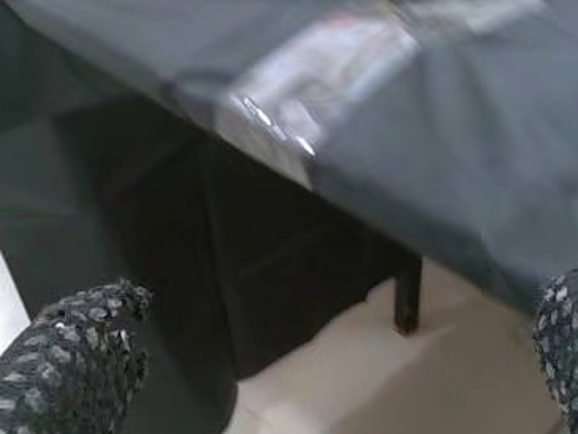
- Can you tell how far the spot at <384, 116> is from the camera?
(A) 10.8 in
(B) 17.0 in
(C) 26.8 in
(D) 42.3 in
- A
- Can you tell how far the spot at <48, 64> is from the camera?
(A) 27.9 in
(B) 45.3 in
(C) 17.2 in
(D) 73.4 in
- C
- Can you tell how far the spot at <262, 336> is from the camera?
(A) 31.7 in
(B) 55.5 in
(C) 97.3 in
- A
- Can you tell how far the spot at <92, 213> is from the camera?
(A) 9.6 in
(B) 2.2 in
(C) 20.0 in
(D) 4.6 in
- C
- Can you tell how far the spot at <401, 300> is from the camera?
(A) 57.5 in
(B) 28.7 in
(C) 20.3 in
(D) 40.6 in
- D
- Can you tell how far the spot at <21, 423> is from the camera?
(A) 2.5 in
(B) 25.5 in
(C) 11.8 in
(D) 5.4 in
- A
